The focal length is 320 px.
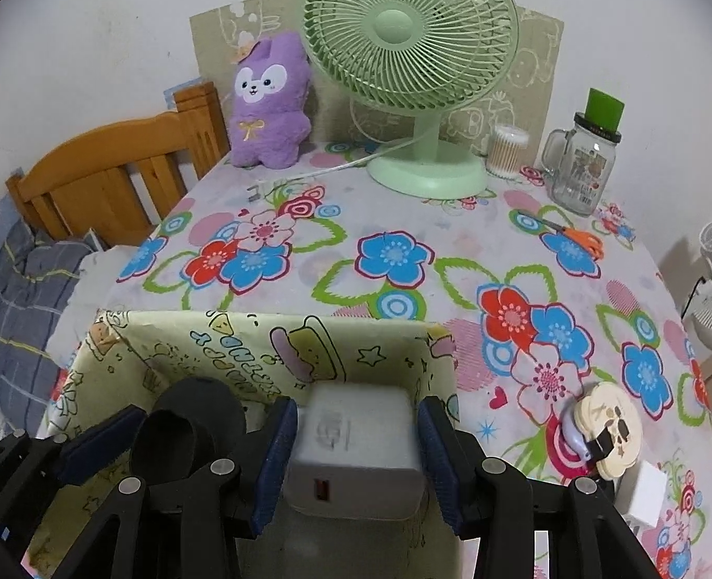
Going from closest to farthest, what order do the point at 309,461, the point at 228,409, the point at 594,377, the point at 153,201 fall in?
the point at 309,461, the point at 228,409, the point at 594,377, the point at 153,201

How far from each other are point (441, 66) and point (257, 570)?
1.345 ft

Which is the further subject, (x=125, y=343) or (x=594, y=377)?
(x=594, y=377)

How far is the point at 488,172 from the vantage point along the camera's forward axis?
1.477ft

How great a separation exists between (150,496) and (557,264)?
380 millimetres

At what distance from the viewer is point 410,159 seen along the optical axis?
0.412m

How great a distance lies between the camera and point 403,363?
15.0 cm

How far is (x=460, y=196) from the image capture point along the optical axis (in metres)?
0.384

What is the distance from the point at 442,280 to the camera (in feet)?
0.943

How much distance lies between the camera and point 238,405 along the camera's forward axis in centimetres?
12.8

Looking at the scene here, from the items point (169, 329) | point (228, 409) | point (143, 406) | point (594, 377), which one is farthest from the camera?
point (594, 377)

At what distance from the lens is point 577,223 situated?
0.364 m

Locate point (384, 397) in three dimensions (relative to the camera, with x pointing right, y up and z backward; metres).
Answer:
(0.011, -0.043, -0.123)

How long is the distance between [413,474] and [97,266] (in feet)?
2.019

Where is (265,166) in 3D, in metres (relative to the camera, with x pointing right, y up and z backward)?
(-0.139, 0.194, -0.463)

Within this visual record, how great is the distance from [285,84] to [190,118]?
0.681 ft

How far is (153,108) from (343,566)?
2.476 feet

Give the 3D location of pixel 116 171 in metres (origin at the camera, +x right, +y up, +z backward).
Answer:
(-0.557, 0.296, -0.563)

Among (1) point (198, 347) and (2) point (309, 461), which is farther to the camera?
(1) point (198, 347)

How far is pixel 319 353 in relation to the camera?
14.8cm

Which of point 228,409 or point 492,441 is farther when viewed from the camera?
point 492,441

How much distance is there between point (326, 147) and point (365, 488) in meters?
0.516

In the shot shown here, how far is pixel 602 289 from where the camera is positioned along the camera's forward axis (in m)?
0.280
